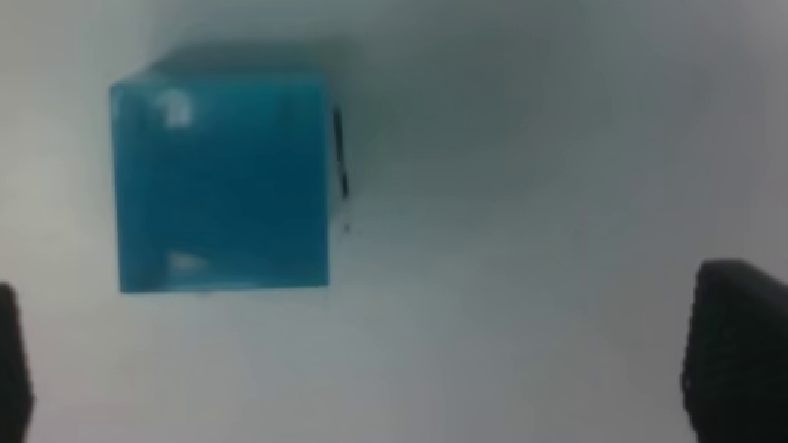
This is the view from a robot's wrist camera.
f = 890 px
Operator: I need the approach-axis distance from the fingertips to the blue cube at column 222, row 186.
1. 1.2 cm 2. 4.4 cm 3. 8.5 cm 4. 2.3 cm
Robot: 2
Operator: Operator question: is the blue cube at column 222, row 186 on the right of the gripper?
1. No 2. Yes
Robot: 1
